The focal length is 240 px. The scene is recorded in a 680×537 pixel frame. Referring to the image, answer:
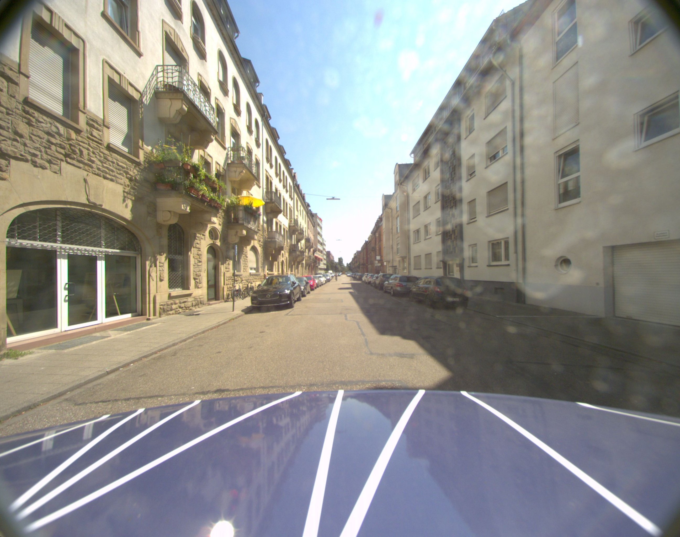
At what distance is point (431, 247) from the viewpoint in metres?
21.6

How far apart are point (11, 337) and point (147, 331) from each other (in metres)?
2.47

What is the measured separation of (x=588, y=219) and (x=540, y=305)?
12.3 feet

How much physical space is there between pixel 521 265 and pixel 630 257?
3883 millimetres

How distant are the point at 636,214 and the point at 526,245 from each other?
3957 millimetres

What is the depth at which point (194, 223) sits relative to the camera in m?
10.6

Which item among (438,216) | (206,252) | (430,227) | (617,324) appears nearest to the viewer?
(617,324)

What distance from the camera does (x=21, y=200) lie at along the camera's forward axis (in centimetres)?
489

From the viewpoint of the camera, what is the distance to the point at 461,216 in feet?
52.6

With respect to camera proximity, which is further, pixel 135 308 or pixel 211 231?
pixel 211 231

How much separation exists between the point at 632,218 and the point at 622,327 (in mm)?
3159

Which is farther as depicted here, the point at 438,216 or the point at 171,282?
the point at 438,216

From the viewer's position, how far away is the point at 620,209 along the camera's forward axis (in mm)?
7175

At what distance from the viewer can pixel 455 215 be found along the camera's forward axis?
18.6 m

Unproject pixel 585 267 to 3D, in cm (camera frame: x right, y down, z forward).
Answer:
(840, -14, 822)

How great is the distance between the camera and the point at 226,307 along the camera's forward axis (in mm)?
12153

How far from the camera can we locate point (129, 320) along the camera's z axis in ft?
25.5

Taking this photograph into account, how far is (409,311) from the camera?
34.6ft

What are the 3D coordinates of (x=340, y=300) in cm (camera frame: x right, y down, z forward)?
(-3, 175, 1439)

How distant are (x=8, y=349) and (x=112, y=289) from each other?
311cm

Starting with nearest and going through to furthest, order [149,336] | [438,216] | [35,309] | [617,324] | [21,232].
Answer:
[21,232], [149,336], [617,324], [35,309], [438,216]

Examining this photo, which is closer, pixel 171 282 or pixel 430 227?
pixel 171 282

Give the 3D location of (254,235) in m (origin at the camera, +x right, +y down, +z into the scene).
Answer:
(-5.83, -2.37, 16.07)
